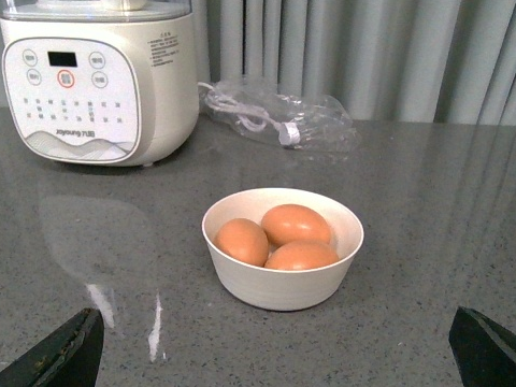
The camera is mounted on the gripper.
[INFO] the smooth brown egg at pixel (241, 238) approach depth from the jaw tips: 190mm
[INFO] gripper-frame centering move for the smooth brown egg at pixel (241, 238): 3mm left, 95mm down
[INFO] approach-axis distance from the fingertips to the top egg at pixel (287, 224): 218mm
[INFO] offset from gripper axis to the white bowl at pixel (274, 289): 18mm right, 110mm down
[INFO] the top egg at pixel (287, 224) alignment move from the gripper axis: 33mm right, 100mm down
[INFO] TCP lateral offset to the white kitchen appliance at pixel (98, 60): 144mm left
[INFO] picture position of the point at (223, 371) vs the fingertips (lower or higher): lower
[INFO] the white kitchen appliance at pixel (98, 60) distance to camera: 423mm
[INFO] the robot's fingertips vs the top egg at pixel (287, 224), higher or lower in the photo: lower
